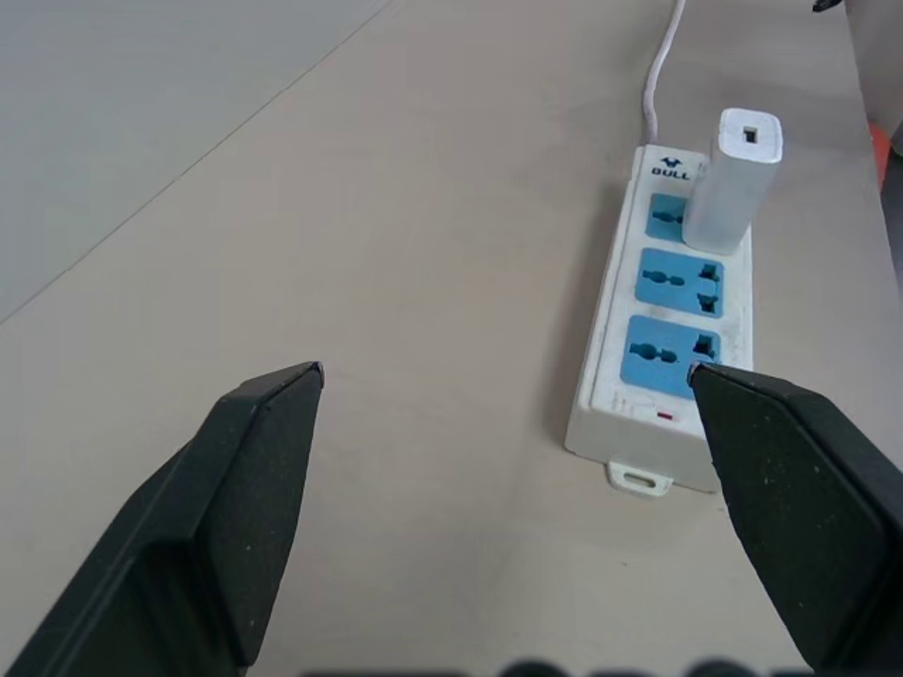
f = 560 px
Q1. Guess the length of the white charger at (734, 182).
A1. 2.2 inches

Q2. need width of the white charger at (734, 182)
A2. 0.9 inches

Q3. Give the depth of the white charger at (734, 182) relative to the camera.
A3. 8.3 inches

